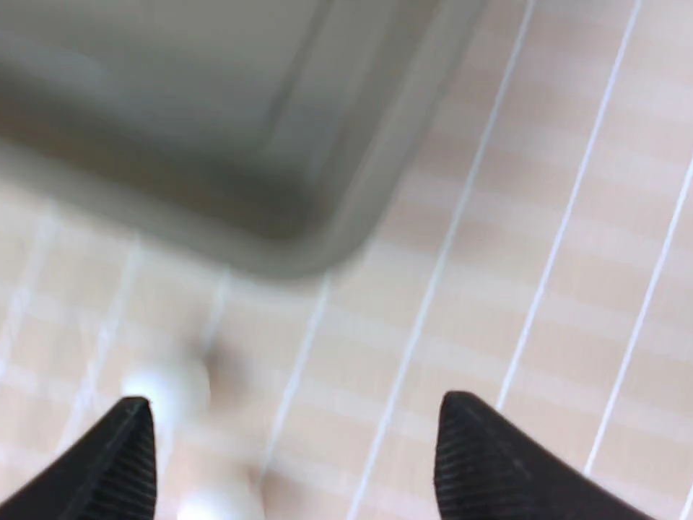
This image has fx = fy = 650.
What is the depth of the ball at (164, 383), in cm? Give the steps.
Real span ≈ 3.4 cm
Edges: (160, 359), (173, 428)
Apparent span = √((173 - 160)² + (428 - 359)²) = 70 px
Depth = focal length × real span / apparent span = 650 × 3.4 / 70 = 31.6 cm
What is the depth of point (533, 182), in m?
0.306
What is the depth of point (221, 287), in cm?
31.5
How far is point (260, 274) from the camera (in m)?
0.219
